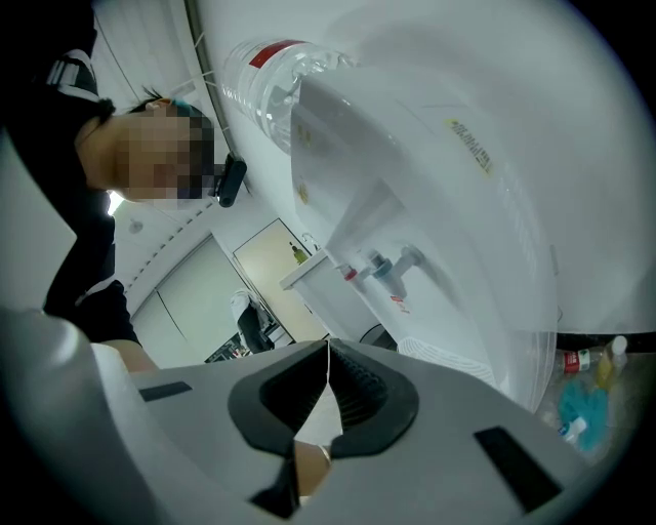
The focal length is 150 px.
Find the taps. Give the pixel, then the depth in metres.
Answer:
(396,265), 0.154 metres

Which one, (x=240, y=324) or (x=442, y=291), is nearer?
(x=442, y=291)

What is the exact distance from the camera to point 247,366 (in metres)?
0.060

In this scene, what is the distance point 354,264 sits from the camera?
0.301m

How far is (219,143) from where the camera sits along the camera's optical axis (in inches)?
54.63

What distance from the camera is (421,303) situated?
0.205m

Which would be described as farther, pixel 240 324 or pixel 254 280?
pixel 254 280

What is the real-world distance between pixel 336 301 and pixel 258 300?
136.7cm

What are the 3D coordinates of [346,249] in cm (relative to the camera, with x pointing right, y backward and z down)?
(3.5, -28.5, -2.1)

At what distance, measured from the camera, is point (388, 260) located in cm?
14.7

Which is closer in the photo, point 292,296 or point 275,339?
point 292,296

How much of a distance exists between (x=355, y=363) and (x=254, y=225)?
104.62 inches

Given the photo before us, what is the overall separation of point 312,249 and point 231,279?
4.854 ft

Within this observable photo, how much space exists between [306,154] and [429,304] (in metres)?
0.241

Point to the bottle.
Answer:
[272, 76]

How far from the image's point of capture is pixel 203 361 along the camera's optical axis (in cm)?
190.0

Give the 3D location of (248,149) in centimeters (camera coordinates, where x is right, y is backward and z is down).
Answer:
(-84.9, -133.8, -119.7)

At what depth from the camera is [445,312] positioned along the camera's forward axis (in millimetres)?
170

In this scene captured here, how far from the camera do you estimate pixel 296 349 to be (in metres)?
0.084
